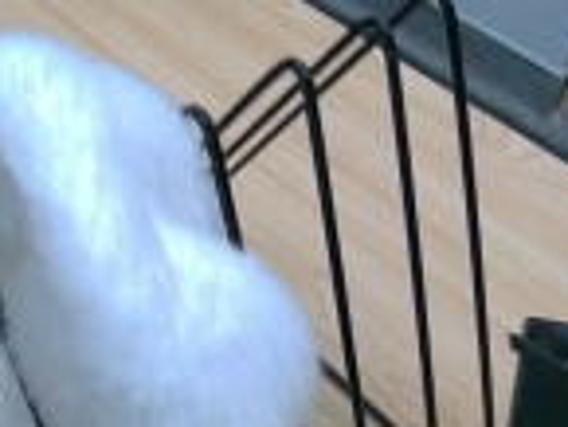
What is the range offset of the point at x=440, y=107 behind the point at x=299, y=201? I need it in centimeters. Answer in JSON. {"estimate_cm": 7.7}
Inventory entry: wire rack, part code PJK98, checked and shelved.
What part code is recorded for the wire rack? PJK98
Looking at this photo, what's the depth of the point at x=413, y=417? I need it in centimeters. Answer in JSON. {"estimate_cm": 36.4}
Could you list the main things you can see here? White fluffy item, black wire rack, dark object, wood-look surface
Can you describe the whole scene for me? A fluffy white item fills the left side, next to a black wire rack with several tall loops. They are over a light surface with a wood-grain look. A dark object sits at the lower right, and a grey area with a dark edge shows in the upper right corner.
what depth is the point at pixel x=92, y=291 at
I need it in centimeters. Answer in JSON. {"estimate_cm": 16.4}
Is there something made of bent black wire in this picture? Yes, there is a rack-like frame made of bent black wire.
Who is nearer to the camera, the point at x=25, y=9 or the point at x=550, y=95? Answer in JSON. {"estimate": "point at x=25, y=9"}
